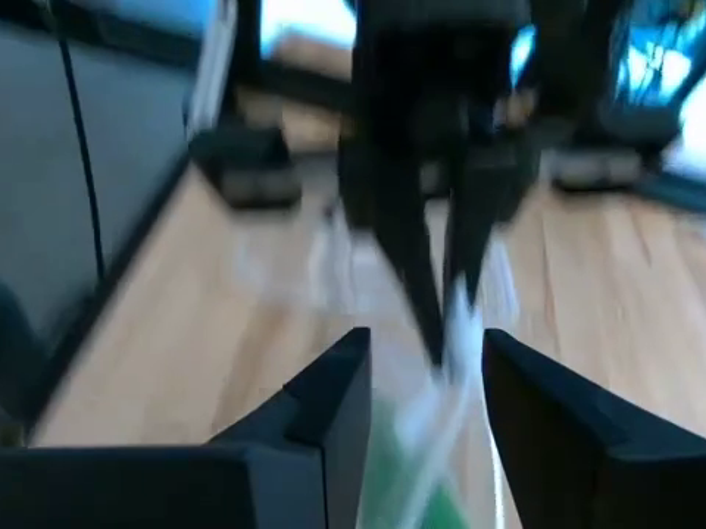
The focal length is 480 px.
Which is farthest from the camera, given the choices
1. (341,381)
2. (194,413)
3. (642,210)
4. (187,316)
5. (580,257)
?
(642,210)

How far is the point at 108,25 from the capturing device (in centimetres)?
55.2

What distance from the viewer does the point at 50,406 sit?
306 mm

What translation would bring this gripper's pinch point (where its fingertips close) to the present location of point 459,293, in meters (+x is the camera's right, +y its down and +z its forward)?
(0.020, -0.009, 0.062)

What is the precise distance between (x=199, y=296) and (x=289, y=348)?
81mm

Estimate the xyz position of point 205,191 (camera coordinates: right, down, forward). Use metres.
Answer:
(-0.133, -0.066, 0.443)

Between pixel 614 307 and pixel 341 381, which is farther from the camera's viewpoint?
pixel 614 307

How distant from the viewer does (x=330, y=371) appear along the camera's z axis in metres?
0.083

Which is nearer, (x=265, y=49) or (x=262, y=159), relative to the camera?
(x=262, y=159)

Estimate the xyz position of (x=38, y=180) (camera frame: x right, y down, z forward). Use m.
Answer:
(-0.851, -0.230, 1.352)

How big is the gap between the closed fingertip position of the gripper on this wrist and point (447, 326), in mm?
59

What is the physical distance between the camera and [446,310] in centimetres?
16.7

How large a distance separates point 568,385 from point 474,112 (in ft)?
0.414

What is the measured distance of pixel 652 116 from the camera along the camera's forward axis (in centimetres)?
16.2

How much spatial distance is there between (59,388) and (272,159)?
234 millimetres

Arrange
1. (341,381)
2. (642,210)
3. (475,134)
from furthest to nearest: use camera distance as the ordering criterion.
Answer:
1. (642,210)
2. (475,134)
3. (341,381)

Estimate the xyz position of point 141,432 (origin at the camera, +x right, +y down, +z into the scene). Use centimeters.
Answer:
(-13.1, 10.5, 30.5)

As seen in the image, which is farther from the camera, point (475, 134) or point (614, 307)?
point (614, 307)

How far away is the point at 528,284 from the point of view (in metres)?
0.445

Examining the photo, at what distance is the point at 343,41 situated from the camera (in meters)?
0.649

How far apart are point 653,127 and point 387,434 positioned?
0.253 metres

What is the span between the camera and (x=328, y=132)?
1.735 ft

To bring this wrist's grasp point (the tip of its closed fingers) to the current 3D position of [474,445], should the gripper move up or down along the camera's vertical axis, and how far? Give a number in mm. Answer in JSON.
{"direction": "down", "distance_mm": 112}

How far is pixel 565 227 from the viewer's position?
508 mm

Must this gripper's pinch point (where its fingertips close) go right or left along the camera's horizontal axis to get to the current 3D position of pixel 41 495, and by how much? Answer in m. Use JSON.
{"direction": "left", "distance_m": 0.042}

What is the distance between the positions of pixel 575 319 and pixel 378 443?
0.739 feet

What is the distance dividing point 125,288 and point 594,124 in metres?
0.333
